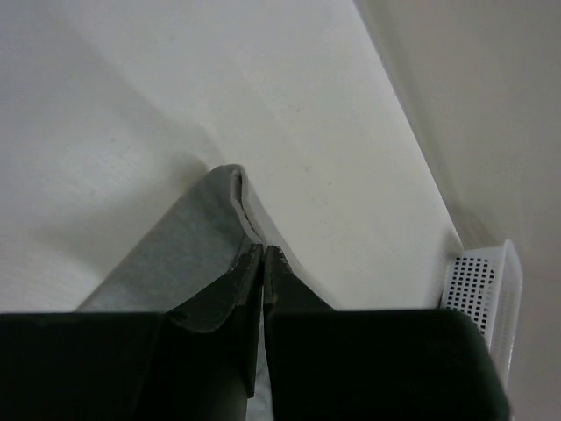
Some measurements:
For this photo, is the point at (196, 68) or the point at (431, 150) closer to the camera? -> the point at (196, 68)
Is the camera more than 30 cm away from the point at (453, 178)? -> yep
If I'm looking through this camera, how far away is the point at (96, 305)? -> 21.2 cm
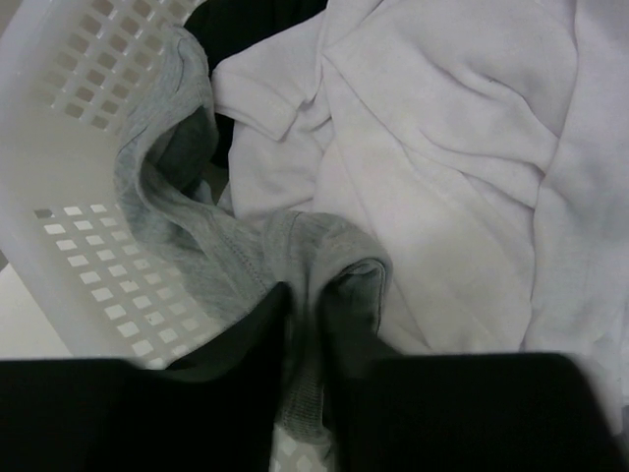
For this photo, is the point at (192, 148) or the point at (507, 349) closer to the camera? -> the point at (507, 349)
Is the camera more than 21 cm away from the point at (390, 185)? -> nope
If I'm looking through this camera, how far away is the point at (550, 121)? -> 13.6 cm
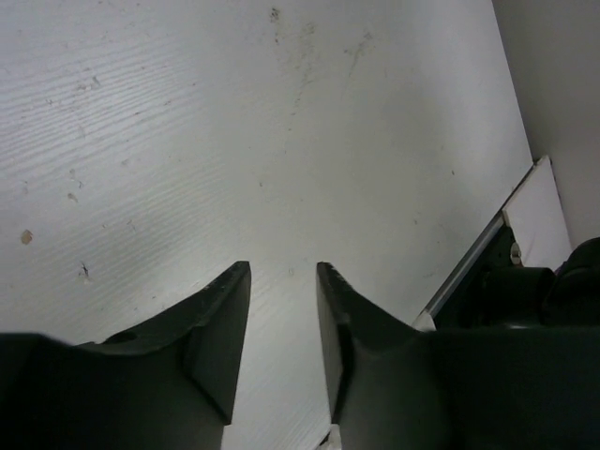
For this photo, is the point at (560, 84) or the point at (482, 186) closer to the camera? -> the point at (482, 186)
Is the camera more than 10 cm away from the point at (303, 350)? -> yep
If I'm looking through this camera, how far away is the point at (378, 286)? -> 29.8 cm
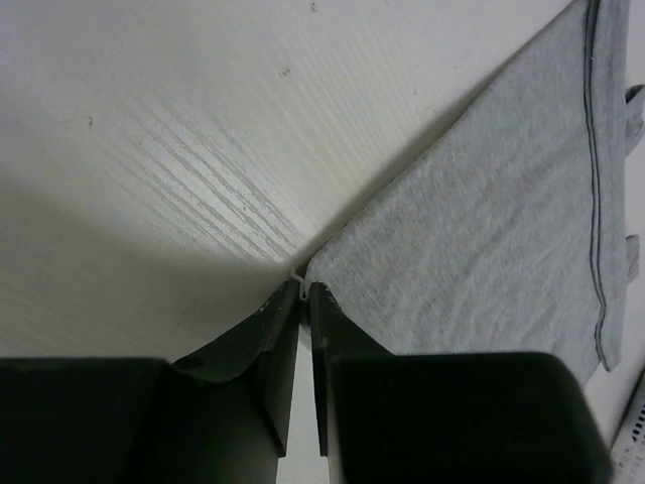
For this photo, is the point at (509, 301) or the point at (360, 224) closer to the camera? -> the point at (360, 224)
Is the camera more than 20 cm away from the point at (21, 108)? -> nope
If I'm looking through this camera, how far away is the point at (89, 241)? -> 10.8 cm
